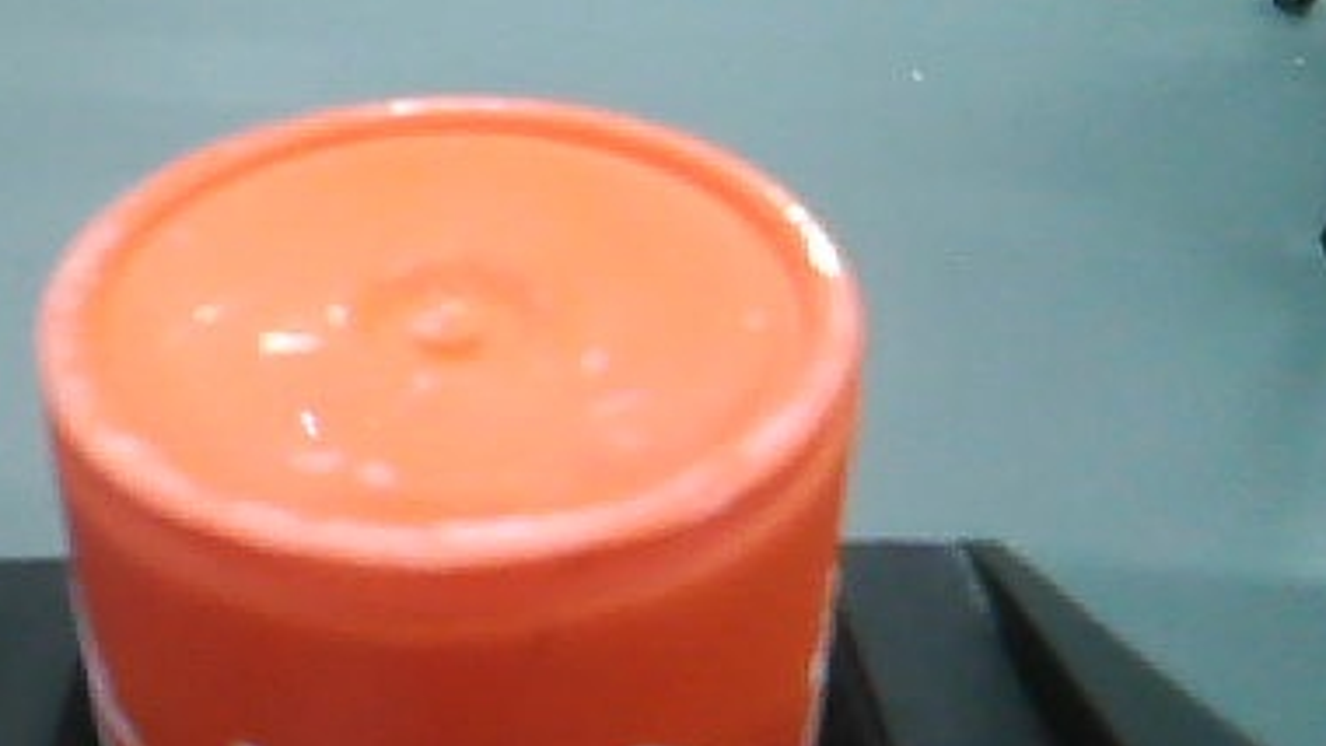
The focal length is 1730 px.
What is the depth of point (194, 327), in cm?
8.9
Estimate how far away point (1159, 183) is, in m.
2.01
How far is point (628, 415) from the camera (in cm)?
8.2
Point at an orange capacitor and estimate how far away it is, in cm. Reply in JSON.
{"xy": [449, 569], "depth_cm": 7.4}
